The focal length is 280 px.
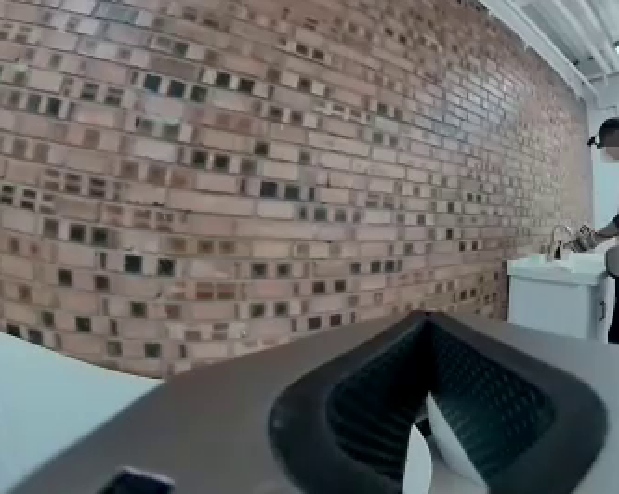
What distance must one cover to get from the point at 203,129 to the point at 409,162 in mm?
774

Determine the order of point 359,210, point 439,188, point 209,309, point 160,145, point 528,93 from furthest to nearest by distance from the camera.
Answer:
1. point 528,93
2. point 439,188
3. point 359,210
4. point 209,309
5. point 160,145

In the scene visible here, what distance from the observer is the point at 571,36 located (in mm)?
1372

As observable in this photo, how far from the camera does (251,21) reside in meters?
0.785

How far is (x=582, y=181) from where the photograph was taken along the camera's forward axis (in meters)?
1.810

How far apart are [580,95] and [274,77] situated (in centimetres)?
321.7

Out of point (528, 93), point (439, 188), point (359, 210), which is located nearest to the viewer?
point (359, 210)

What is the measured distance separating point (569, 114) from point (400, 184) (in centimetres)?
224.9

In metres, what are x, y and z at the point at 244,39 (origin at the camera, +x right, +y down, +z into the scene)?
(-0.261, -0.640, 0.795)

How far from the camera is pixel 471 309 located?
131.7 centimetres

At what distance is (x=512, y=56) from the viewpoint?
124.9 centimetres

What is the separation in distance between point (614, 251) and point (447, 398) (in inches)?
6.95

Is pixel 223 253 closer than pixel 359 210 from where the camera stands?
Yes

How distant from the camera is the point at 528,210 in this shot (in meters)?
1.447

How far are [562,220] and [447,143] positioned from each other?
150.3 cm

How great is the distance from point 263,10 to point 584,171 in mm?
3074

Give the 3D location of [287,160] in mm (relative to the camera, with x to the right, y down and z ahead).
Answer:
(-81, -273, 914)

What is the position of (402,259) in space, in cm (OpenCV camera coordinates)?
(36.6, 5.9, 111.9)

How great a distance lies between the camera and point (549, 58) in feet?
4.584

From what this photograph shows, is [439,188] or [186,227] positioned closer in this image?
[186,227]

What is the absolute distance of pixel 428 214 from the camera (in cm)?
114.2

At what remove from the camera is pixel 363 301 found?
3.554 ft

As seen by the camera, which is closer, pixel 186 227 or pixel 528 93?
pixel 186 227
